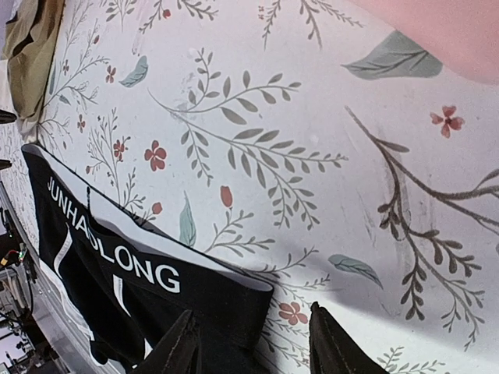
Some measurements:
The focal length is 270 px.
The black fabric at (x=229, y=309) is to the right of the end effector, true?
no
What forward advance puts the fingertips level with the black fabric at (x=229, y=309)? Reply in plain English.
In the gripper's forward direction, the gap from the tips to the black fabric at (x=229, y=309) measures 0.022 m.
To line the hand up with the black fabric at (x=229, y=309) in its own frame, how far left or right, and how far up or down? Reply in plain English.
The alignment correction needed for the black fabric at (x=229, y=309) in the gripper's own frame is 0.012 m left and 0.021 m down.
